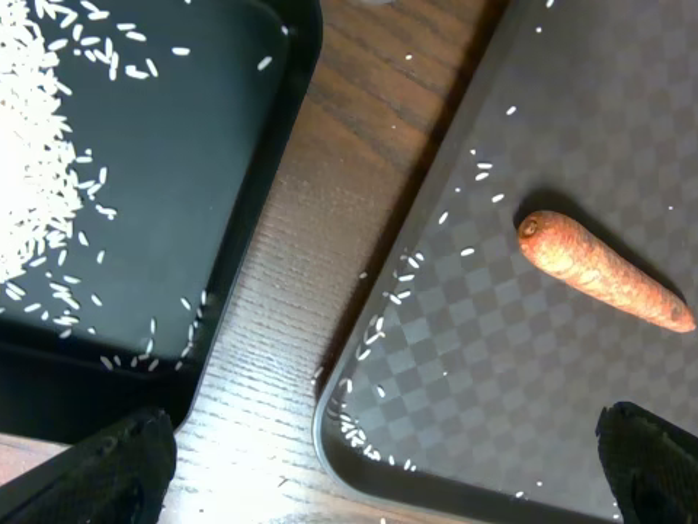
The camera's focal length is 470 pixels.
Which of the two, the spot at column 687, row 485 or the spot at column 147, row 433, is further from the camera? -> the spot at column 147, row 433
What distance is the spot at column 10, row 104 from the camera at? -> 18.0 centimeters
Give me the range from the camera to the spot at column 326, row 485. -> 25.2 centimeters
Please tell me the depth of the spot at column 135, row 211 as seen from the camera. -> 19.8 centimeters
